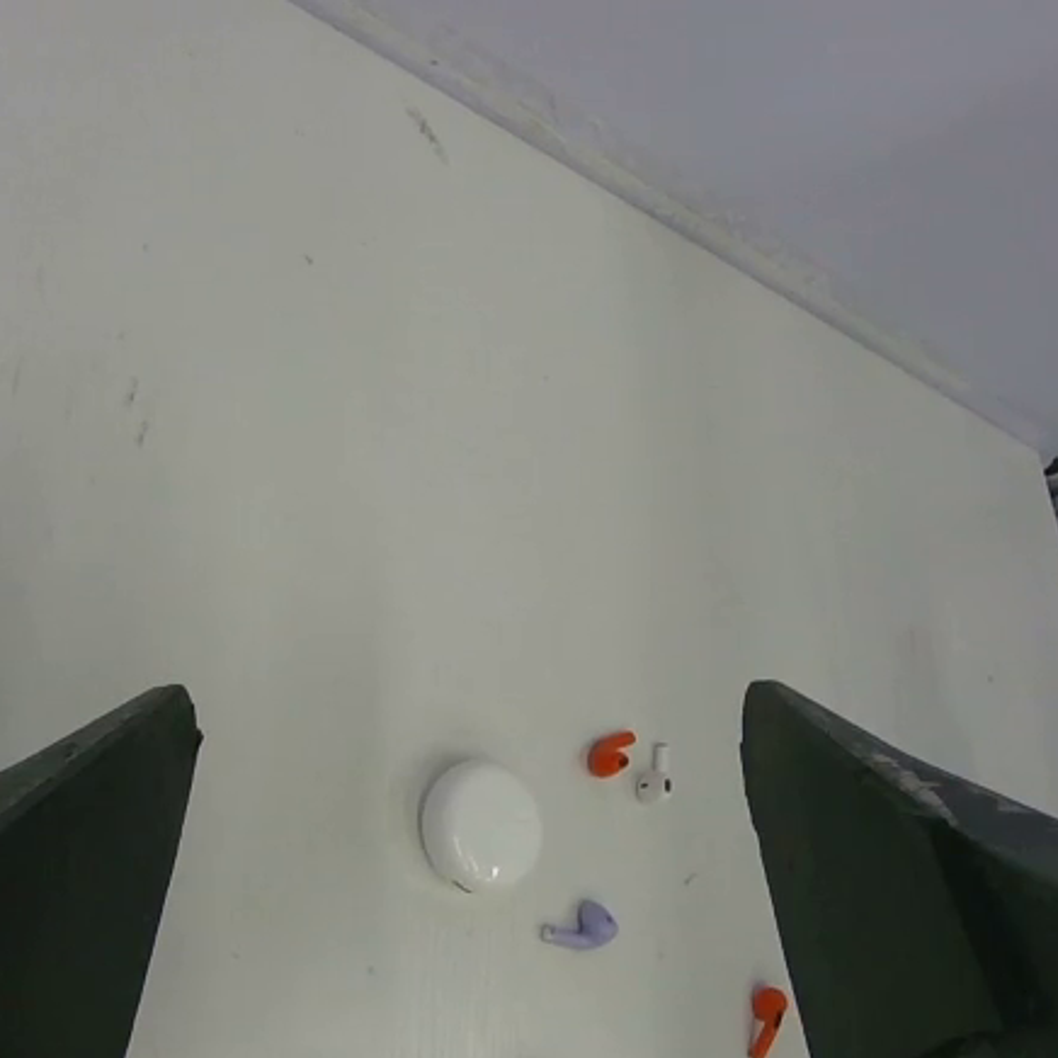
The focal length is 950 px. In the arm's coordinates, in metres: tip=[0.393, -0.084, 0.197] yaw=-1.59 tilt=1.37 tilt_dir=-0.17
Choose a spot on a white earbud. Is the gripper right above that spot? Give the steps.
White earbud: pixel (653, 787)
Spot straight below the gripper: (114, 860)
Gap right in the picture ≈ 0.223 m
Gap up in the picture ≈ 0.049 m
Picture right, in the arm's axes = (cos(yaw), sin(yaw)) = (cos(-1.59), sin(-1.59)) = (-0.019, -1.000)
Picture up, in the arm's axes = (-sin(yaw), cos(yaw)) = (1.000, -0.019)
Move = gap right × picture right + gap up × picture up = 0.223 × (-0.019, -1.000) + 0.049 × (1.000, -0.019) = (0.045, -0.224) m
New position = tip + move = (0.393, -0.084) + (0.045, -0.224) = (0.438, -0.308) m
Distance to move = √(0.045² + (-0.224)²) = 0.228 m
Lined up (within 0.02 m)? 0.228 ≥ 0.02, so no
